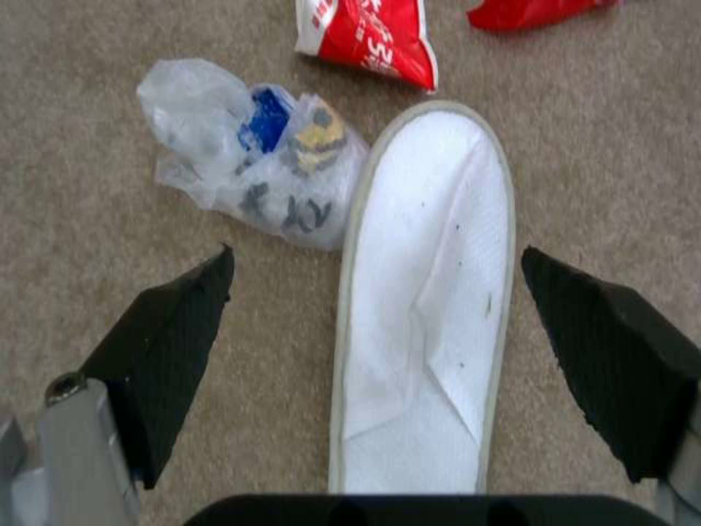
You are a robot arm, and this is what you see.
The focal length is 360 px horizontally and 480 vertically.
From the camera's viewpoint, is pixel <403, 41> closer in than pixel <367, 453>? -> Nope
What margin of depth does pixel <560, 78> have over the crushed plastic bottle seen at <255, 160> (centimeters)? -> Roughly 6.4 centimetres
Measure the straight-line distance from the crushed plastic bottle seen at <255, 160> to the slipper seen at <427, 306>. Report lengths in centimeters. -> Roughly 12.4 centimetres
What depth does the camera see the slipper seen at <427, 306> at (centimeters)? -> Roughly 20.1 centimetres
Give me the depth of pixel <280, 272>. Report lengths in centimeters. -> Roughly 24.6 centimetres
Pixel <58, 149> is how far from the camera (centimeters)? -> Roughly 27.8 centimetres
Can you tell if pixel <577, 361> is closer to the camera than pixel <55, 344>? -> Yep
